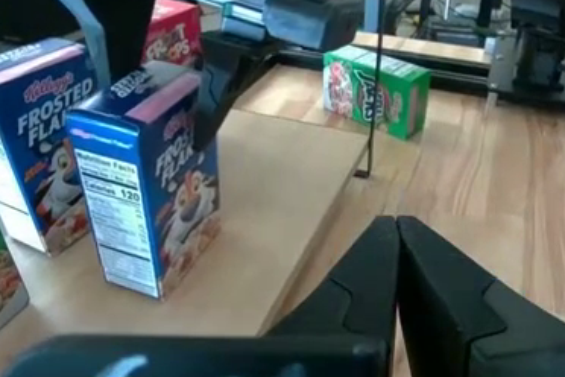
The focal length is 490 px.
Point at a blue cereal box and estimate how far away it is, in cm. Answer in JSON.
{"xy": [15, 90], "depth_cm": 26.9}
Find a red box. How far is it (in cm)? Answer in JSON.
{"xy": [175, 23], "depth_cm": 37.8}
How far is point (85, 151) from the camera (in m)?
0.249
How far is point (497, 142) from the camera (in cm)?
55.4
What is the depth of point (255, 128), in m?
0.469
